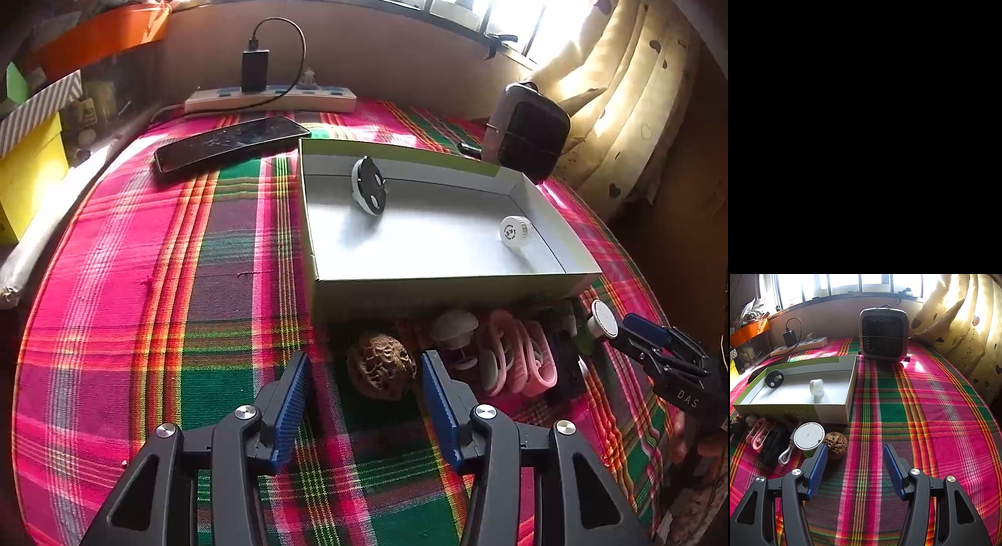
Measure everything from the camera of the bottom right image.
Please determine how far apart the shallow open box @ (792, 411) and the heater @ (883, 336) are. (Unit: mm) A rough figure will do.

236

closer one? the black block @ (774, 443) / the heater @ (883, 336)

black block

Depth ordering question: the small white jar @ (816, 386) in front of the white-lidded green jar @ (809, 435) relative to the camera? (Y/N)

N

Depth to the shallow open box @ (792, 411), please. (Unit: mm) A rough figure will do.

147

